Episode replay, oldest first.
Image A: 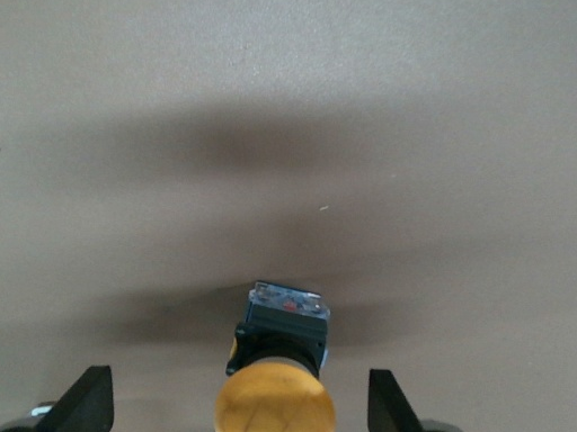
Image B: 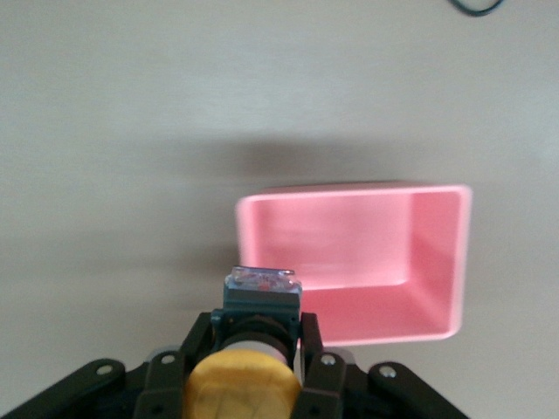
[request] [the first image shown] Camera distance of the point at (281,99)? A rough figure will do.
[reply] 19 cm
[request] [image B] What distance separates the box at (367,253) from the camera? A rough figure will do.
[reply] 29 cm
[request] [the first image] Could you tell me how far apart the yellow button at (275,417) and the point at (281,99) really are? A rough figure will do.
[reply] 12 cm
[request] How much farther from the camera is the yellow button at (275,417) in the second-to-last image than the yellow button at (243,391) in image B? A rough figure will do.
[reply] 3 cm
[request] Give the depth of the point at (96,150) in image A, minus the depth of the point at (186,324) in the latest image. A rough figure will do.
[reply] -11 cm
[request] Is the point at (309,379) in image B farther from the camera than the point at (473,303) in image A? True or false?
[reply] False
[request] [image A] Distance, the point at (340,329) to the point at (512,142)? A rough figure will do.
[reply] 12 cm
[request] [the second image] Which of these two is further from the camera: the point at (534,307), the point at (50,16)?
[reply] The point at (534,307)
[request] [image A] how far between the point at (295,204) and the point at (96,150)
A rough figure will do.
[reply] 9 cm
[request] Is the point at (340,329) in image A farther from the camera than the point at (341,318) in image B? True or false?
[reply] False
